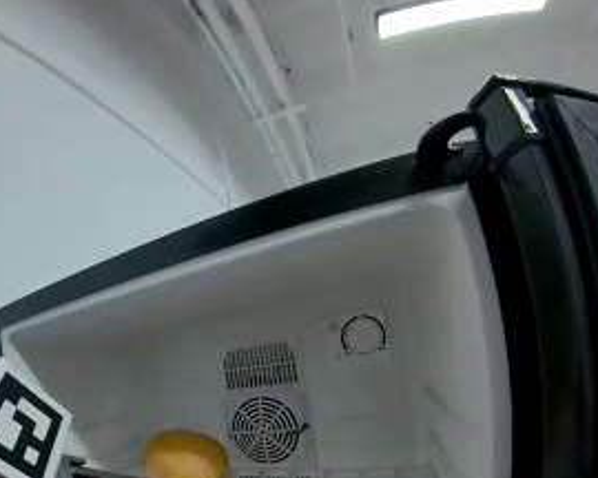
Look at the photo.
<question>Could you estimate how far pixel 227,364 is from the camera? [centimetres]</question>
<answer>~36.3 centimetres</answer>
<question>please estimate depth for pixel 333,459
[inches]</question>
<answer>~12.3 inches</answer>
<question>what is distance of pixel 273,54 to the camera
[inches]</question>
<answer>~76.2 inches</answer>
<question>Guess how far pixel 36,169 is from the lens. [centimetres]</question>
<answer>~65.9 centimetres</answer>
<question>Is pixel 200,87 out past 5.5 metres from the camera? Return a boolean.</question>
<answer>False</answer>
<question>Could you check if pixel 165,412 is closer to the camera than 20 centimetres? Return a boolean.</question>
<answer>False</answer>
